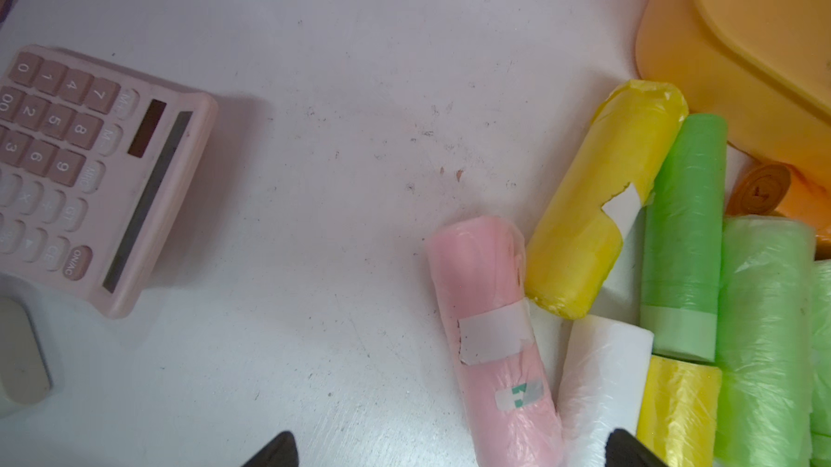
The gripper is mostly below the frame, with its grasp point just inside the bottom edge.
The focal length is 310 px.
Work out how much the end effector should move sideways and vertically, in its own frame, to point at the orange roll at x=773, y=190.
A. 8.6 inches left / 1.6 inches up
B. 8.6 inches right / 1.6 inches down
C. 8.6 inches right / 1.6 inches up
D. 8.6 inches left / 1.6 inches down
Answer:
C
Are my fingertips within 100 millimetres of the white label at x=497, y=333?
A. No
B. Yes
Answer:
B
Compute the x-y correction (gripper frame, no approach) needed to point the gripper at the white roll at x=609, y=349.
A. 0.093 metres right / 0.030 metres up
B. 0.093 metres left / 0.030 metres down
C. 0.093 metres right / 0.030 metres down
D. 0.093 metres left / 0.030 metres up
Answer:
C
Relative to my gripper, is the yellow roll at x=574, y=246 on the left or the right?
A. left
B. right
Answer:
B
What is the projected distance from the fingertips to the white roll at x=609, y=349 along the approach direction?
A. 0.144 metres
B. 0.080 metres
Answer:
B
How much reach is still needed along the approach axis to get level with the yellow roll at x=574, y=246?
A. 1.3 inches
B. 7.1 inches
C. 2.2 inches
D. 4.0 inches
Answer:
D
